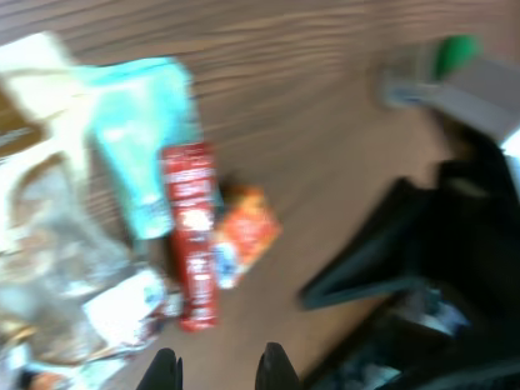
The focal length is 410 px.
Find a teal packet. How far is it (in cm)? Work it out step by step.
Pixel: (144, 113)
Edge pixels: (132, 62), (168, 232)
Size in the image = √((168 − 132)² + (232 − 62)²) = 174 px
Physical size ≈ 11.6 cm
Depth = focal length × physical size ÷ size in the image = 410 × 11.6 ÷ 174 = 27.3 cm
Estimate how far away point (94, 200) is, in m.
0.275
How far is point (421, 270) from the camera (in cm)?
21.4
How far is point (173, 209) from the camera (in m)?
0.286
